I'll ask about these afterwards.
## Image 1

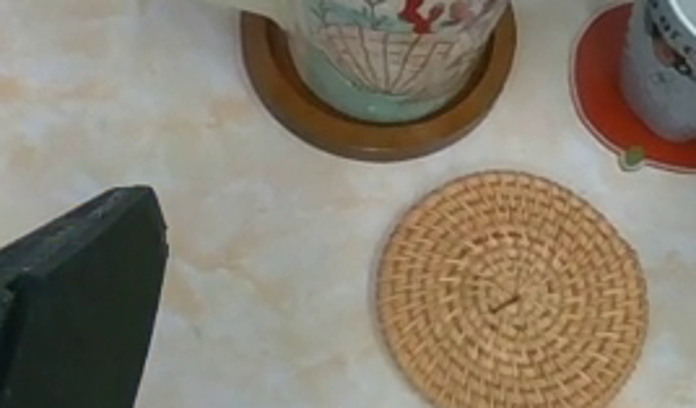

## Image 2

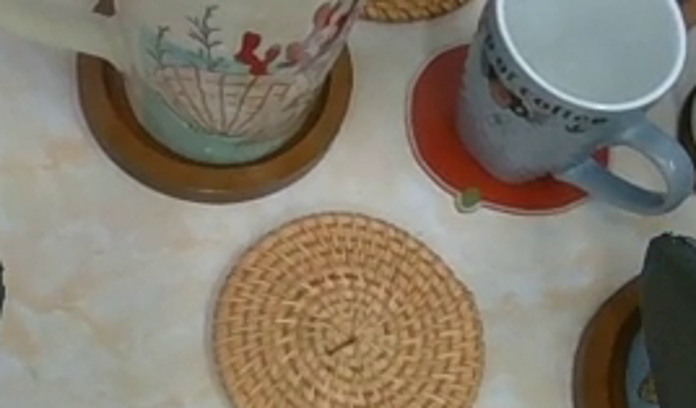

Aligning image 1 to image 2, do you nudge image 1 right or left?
Left
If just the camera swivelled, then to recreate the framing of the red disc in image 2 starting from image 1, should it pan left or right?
Right
